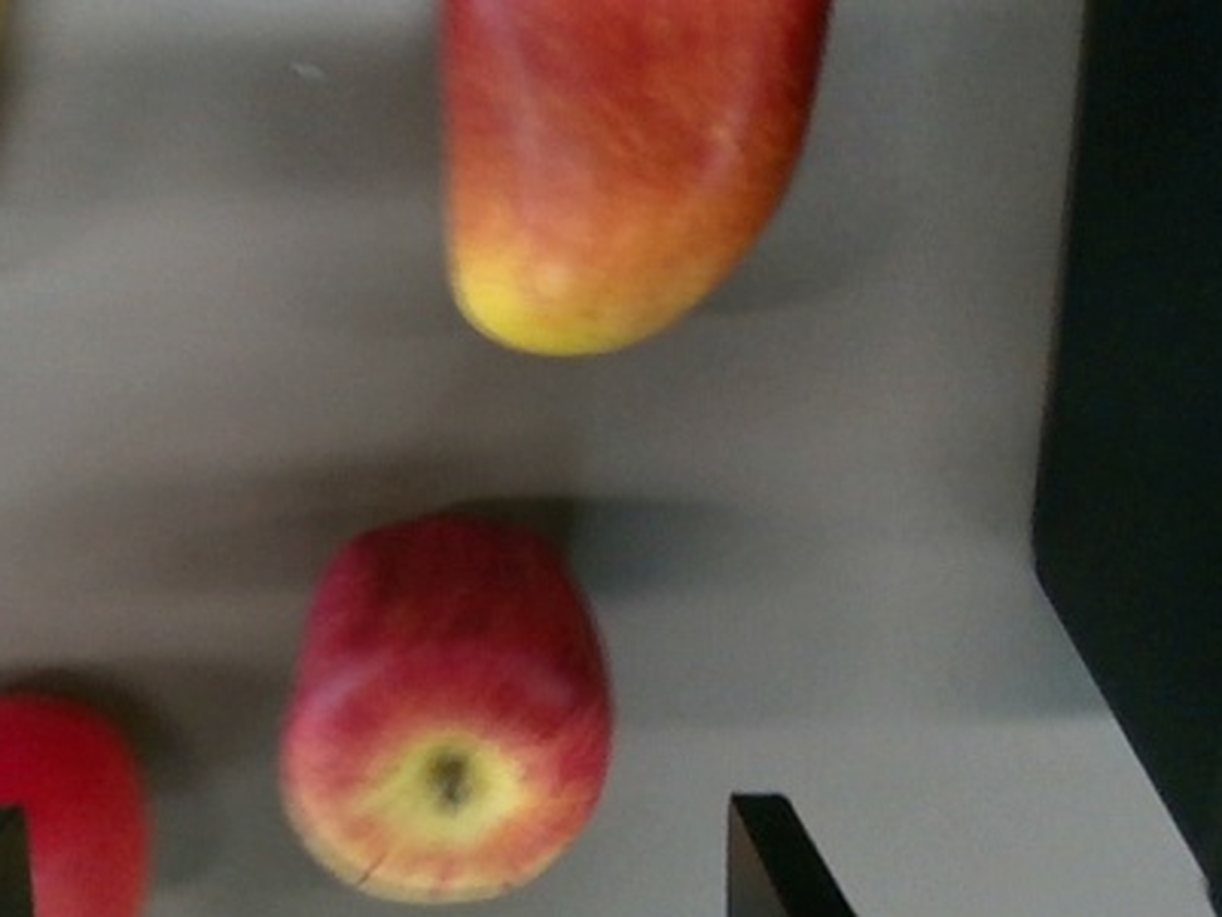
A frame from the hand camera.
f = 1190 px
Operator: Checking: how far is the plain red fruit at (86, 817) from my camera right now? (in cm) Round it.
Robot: It's about 26 centimeters away.
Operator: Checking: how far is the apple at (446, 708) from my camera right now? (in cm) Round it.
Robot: It's about 22 centimeters away.
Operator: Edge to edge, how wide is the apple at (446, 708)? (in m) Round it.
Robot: About 0.06 meters.
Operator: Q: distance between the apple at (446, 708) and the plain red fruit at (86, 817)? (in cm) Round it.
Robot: approx 10 centimeters
